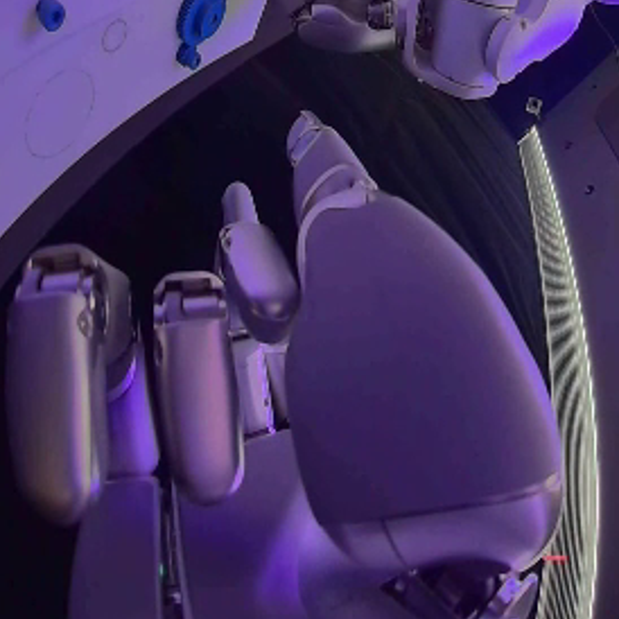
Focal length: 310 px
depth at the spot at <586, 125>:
151.8 centimeters
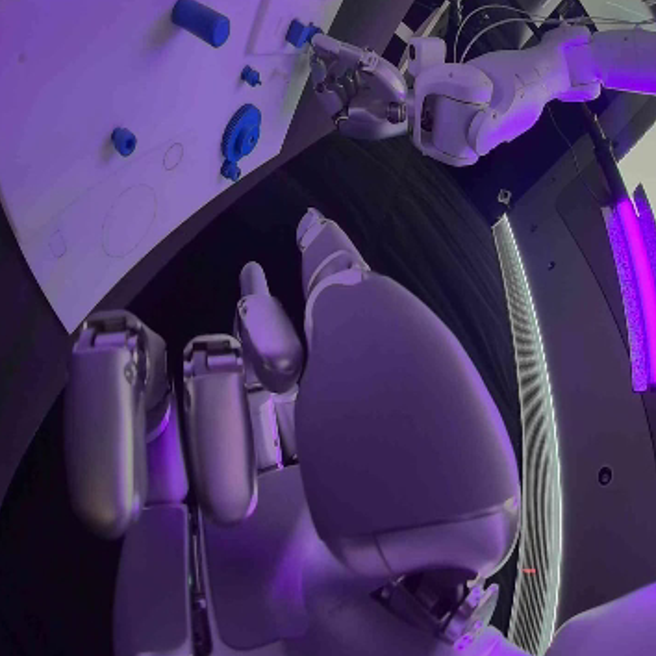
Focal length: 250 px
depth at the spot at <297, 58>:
25.0 centimeters
